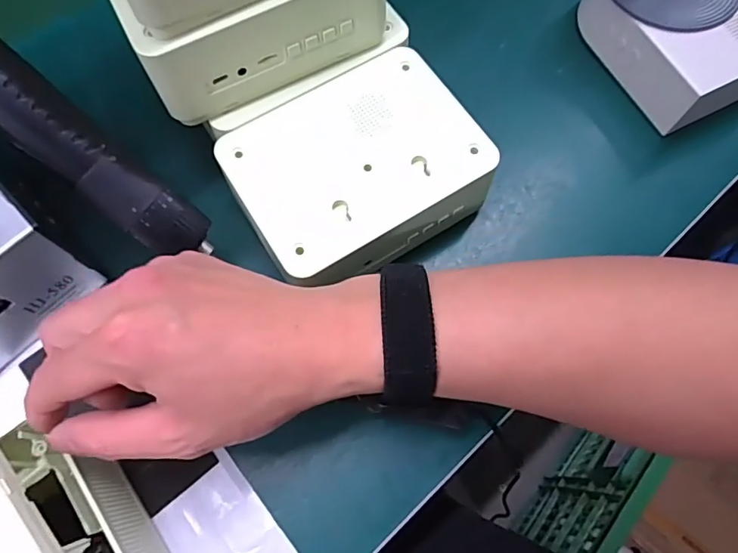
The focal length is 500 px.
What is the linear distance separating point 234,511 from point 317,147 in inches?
8.24

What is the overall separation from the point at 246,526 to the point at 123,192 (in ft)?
0.622

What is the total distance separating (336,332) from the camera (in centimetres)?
20.5

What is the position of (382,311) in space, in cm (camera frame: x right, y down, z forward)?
(0.5, 1.5, 20.7)

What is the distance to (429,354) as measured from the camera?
20.0 centimetres

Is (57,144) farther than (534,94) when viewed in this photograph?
No

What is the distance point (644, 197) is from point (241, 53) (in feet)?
0.917

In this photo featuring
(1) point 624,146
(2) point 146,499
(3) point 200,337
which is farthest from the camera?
(1) point 624,146

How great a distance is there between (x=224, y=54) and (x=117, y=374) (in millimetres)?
173

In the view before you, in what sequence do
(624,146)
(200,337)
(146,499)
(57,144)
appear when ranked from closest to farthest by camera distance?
(200,337) → (57,144) → (146,499) → (624,146)

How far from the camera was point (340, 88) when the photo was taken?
29.9 centimetres

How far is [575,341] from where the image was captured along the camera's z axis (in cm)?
19.3

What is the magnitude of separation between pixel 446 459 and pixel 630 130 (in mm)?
267

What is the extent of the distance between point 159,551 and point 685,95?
0.410 metres

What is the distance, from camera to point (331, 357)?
0.664 ft

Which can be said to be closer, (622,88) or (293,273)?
(293,273)

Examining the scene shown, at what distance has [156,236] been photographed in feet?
0.868

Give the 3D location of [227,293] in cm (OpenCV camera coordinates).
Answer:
(-5.9, 0.7, 20.7)

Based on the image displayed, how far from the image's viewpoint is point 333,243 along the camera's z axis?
0.268 metres

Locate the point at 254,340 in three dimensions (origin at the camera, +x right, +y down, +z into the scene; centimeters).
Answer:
(-4.5, 2.5, 19.8)

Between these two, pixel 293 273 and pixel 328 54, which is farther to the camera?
pixel 328 54

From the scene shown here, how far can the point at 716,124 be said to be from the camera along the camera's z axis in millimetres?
359

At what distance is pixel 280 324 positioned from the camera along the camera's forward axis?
204 millimetres
